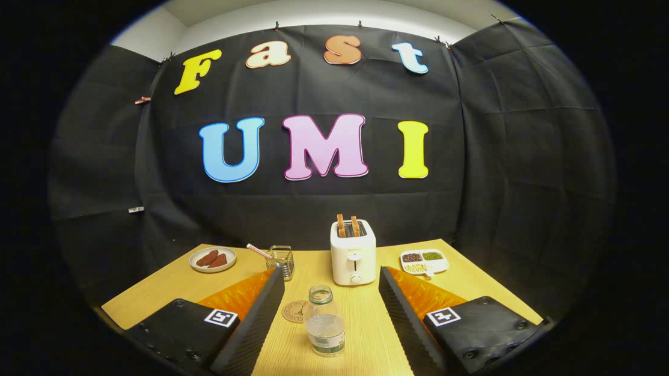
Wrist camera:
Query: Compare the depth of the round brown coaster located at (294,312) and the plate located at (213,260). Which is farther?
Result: The plate.
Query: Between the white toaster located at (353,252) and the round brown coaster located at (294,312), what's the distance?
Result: 23.3 cm.
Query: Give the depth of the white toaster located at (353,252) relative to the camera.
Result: 47.9 cm.
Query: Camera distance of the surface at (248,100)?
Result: 76.5 cm.
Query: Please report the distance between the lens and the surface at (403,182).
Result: 86.0 cm.
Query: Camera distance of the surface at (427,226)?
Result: 90.1 cm.
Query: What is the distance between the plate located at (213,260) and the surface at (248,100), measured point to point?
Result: 80.6 cm.
